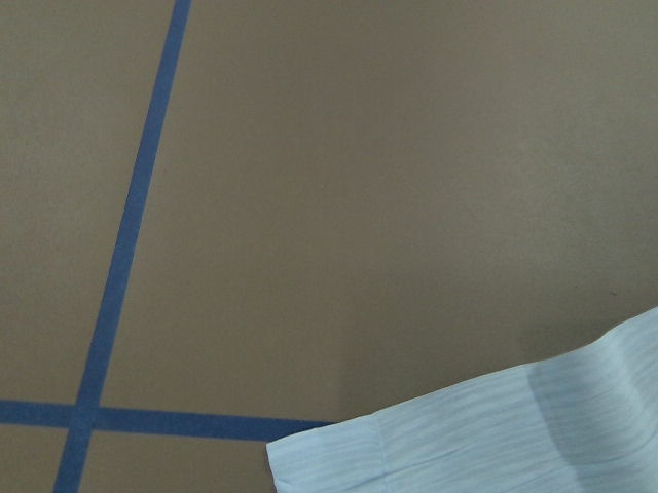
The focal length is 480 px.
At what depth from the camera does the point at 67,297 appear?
227 mm

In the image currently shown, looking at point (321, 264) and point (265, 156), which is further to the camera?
point (265, 156)

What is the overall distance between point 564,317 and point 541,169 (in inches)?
3.57

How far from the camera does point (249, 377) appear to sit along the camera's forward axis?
0.221 meters

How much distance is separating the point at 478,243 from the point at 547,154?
0.080 metres

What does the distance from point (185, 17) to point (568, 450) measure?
32.4 centimetres

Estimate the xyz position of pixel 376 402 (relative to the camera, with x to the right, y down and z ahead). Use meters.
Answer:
(0.022, 0.071, 0.222)

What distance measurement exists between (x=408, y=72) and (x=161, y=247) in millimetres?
186

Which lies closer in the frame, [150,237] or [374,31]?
[150,237]

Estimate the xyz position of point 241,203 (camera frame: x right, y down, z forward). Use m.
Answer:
(-0.047, -0.024, 0.255)

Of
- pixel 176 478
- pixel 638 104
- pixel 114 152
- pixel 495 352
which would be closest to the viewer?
pixel 176 478

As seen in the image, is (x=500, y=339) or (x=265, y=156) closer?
(x=500, y=339)

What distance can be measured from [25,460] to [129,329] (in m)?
0.066

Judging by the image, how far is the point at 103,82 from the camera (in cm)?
27.7

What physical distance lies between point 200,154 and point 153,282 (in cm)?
7.7

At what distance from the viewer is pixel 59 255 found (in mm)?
234

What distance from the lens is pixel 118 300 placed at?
22.9cm

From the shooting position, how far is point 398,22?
321 millimetres

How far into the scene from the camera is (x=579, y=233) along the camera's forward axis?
0.884ft

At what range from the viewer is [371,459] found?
0.688 feet

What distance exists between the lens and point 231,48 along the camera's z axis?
0.297 metres

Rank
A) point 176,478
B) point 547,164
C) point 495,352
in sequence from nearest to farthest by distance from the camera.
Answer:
1. point 176,478
2. point 495,352
3. point 547,164

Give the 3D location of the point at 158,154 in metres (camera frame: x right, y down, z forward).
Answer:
(-0.093, -0.052, 0.262)
